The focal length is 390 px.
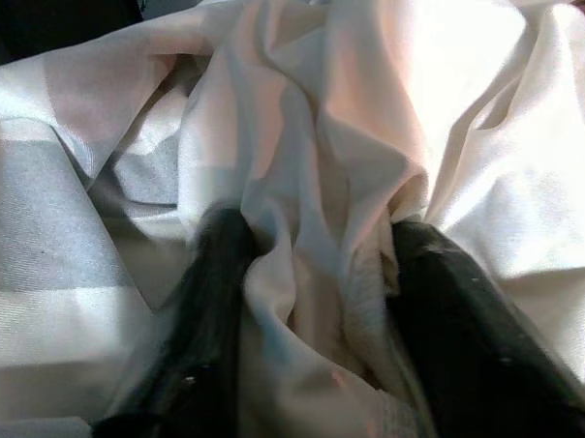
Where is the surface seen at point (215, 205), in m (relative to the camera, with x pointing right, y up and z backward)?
(-0.019, 0.003, -0.098)

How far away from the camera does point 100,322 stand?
8.6cm

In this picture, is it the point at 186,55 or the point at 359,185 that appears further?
the point at 186,55

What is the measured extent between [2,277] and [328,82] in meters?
0.083

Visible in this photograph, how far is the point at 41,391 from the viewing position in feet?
0.263

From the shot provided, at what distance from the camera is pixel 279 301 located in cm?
7.1

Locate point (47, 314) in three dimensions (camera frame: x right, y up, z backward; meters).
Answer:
(-0.053, -0.021, -0.085)

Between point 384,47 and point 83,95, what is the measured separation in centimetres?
7.4

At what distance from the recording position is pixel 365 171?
8.1 cm

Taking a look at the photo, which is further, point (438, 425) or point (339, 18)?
point (339, 18)

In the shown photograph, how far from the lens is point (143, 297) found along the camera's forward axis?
0.092 metres

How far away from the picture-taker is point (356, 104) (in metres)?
0.087

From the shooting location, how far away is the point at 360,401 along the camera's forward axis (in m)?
0.065

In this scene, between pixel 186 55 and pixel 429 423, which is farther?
pixel 186 55

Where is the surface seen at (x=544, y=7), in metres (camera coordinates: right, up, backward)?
(0.073, 0.061, -0.112)

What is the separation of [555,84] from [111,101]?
116 millimetres

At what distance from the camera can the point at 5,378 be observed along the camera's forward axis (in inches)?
3.13

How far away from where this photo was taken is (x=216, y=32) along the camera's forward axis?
4.45 inches

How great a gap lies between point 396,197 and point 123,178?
0.230 feet

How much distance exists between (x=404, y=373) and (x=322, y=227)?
0.104ft

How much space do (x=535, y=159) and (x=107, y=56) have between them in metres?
0.113
